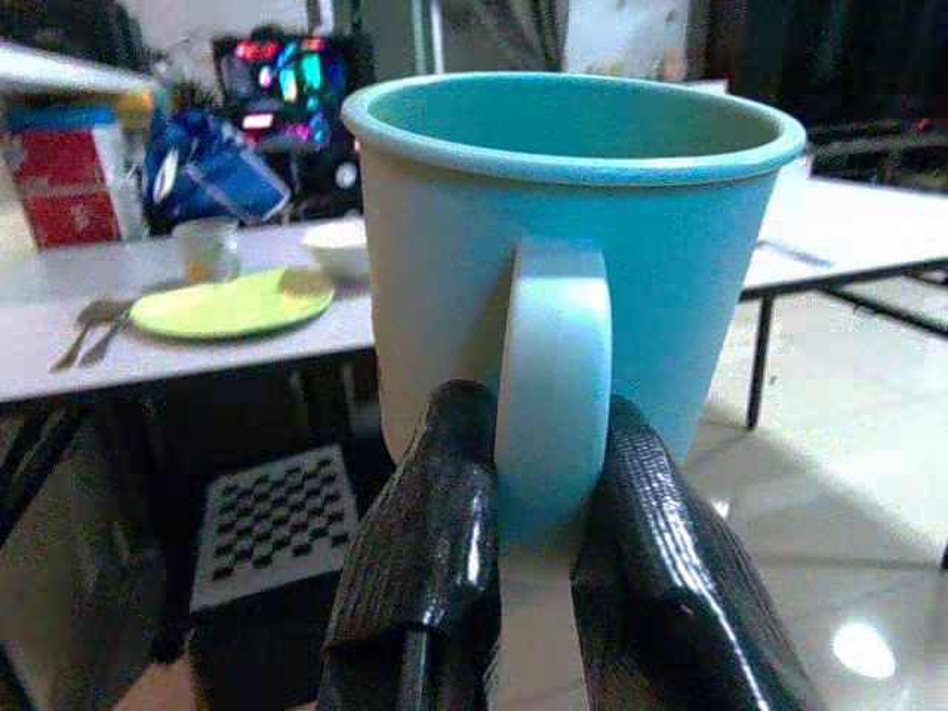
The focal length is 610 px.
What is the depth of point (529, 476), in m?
0.073
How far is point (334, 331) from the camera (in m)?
0.607
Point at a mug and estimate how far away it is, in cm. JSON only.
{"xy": [593, 265], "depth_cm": 8.1}
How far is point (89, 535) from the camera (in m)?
1.066
